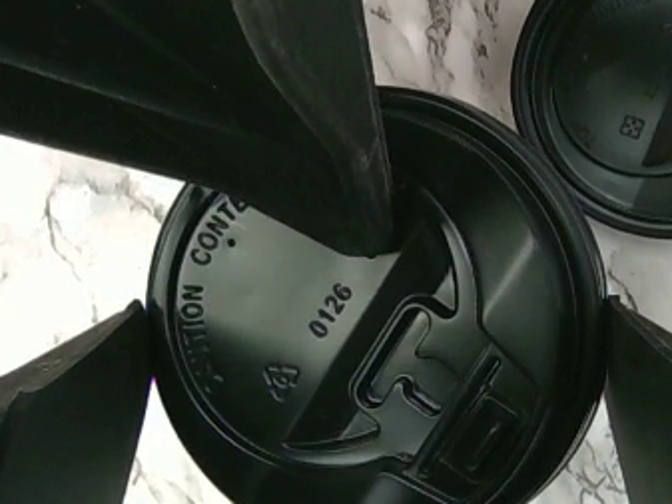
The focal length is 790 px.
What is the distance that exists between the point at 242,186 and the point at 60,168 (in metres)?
0.197

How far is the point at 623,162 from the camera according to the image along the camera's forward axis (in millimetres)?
229

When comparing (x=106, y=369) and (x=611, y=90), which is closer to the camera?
(x=106, y=369)

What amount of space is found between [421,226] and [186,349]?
50 millimetres

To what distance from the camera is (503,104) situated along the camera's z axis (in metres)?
0.246

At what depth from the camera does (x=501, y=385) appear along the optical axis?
0.132 meters

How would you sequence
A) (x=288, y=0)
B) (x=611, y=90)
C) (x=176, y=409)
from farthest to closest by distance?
(x=611, y=90)
(x=176, y=409)
(x=288, y=0)

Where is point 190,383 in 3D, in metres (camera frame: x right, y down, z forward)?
(-0.027, 0.024, 0.149)

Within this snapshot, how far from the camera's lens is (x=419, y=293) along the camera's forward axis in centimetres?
13.6

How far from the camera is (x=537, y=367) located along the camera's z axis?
0.132m

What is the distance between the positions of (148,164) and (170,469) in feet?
0.648

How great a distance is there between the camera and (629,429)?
0.420 ft

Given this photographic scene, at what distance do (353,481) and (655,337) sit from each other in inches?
2.23

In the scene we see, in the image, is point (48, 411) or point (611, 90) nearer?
point (48, 411)

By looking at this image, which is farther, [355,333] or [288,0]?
[355,333]

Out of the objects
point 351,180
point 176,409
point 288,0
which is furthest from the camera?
point 176,409

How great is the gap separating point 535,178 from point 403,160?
2.3 centimetres

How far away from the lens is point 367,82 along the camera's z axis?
3.70 inches

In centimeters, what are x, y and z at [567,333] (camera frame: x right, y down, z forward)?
(4.0, 1.4, 13.1)

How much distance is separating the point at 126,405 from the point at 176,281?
24 millimetres

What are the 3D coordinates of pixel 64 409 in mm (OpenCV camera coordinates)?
(-39, 22, 116)

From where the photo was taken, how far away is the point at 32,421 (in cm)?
10.7

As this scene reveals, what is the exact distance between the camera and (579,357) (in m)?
0.132
